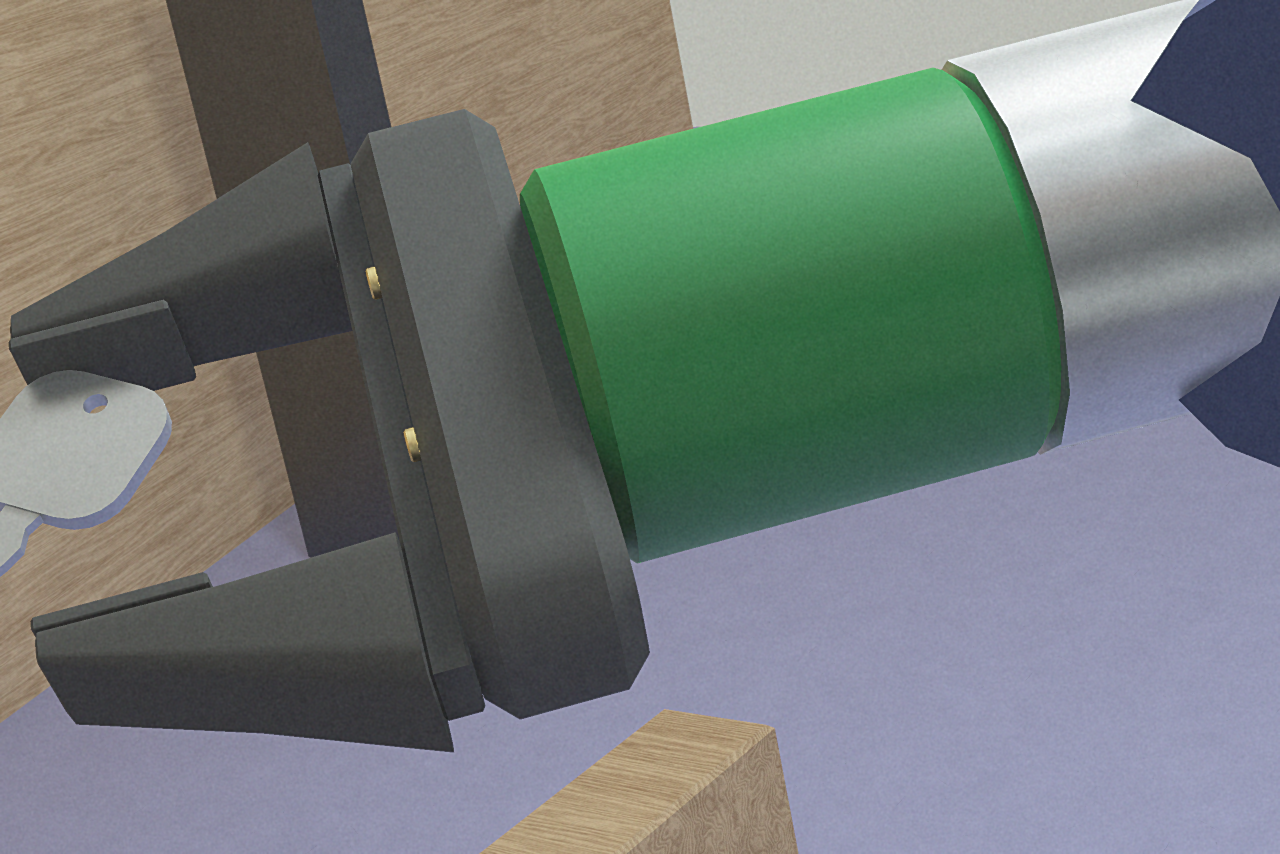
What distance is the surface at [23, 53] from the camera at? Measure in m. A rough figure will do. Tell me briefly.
3.0 metres.
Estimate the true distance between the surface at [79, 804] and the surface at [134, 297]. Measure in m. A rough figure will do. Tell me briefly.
Around 2.4 metres.
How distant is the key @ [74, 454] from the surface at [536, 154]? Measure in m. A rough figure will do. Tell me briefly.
Best guess: 4.1 metres.
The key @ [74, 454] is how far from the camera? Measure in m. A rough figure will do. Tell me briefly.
0.3 metres from the camera.
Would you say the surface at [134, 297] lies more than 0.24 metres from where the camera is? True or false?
True.
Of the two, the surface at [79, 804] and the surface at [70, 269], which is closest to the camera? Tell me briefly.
I'd say the surface at [79, 804].
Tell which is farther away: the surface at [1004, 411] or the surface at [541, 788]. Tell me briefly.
That's the surface at [541, 788].
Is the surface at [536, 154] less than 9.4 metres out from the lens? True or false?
True.
